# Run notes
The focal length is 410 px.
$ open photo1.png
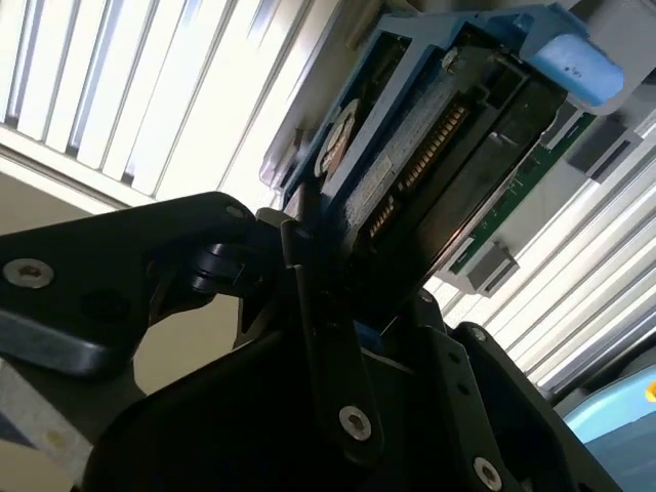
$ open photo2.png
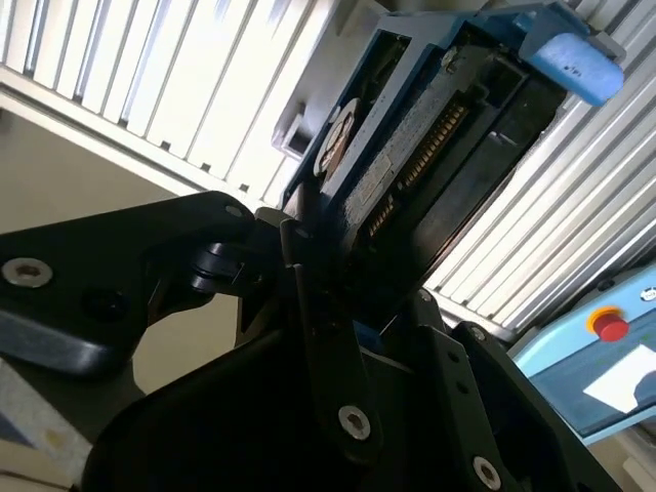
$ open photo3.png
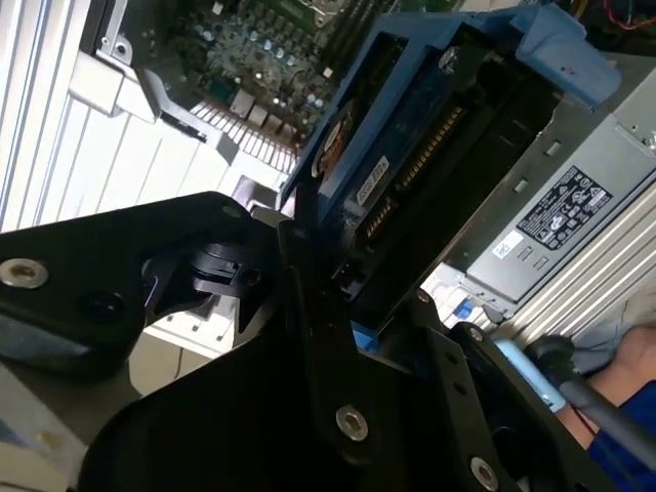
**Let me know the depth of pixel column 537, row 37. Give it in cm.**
8.5

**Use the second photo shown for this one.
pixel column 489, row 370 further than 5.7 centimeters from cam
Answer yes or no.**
yes

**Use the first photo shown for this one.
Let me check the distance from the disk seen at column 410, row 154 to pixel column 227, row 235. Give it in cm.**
5.3

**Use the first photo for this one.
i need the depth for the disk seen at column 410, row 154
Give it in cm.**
11.0

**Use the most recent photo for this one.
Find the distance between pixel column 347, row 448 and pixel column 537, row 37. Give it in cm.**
8.9

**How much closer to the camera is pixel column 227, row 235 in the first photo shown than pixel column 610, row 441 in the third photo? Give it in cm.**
67.0

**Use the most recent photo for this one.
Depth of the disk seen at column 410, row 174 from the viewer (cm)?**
10.5

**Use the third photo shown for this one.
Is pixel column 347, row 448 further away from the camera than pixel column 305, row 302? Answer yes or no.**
no

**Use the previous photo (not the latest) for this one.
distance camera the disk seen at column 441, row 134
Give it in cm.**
10.3

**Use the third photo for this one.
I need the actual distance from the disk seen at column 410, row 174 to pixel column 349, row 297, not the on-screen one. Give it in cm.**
3.9

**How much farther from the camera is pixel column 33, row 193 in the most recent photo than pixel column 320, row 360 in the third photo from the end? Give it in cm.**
42.4

